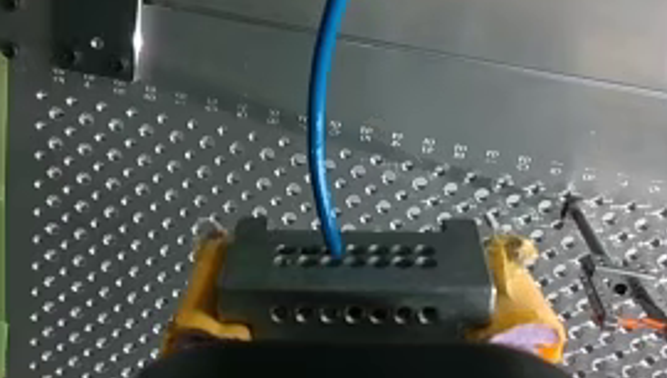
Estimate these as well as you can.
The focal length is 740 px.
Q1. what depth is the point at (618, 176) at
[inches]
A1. 17.7 inches

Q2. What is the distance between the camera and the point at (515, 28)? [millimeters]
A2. 436 millimeters

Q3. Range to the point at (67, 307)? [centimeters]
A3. 53.2 centimeters

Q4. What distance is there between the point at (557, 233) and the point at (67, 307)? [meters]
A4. 0.343 meters

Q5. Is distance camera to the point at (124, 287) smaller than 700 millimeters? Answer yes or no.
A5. yes

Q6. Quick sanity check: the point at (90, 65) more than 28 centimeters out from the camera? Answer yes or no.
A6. yes

